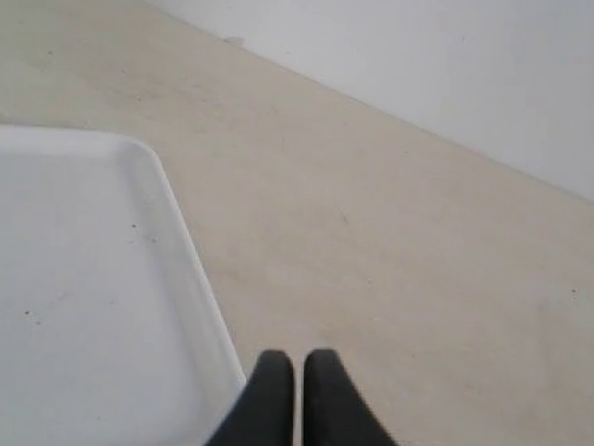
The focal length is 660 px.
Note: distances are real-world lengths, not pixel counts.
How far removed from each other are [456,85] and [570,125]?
0.11 m

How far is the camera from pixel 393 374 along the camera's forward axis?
1.250 feet

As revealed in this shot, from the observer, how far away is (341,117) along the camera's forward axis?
0.63 metres

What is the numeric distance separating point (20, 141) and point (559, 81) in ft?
1.48

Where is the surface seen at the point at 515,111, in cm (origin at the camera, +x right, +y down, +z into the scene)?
(20.7, -10.5, 62.1)

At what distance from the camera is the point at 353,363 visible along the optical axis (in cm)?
37.8

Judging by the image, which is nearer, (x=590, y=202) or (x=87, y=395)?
(x=87, y=395)

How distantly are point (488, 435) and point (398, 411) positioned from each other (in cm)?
5.4

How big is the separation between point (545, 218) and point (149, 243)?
0.37m

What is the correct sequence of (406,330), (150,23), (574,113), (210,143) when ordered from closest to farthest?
1. (406,330)
2. (210,143)
3. (574,113)
4. (150,23)

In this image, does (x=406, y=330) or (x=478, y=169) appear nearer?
(x=406, y=330)

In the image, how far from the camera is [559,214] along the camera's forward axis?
610 millimetres

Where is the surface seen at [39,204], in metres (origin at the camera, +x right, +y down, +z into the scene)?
(-0.155, -0.011, 0.401)

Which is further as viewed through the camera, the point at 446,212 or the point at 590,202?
the point at 590,202

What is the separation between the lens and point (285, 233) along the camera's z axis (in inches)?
17.89

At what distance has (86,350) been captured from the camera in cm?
32.8

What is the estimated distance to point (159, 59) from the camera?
1.980 ft

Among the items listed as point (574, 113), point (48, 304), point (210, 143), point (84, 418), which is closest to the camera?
point (84, 418)

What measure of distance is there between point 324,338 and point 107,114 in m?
0.25

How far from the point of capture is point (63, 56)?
0.55 m

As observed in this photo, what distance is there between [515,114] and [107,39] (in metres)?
0.38

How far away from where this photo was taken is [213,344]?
35.2cm

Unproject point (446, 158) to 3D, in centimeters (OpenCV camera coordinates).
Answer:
(14.3, -6.2, 62.9)
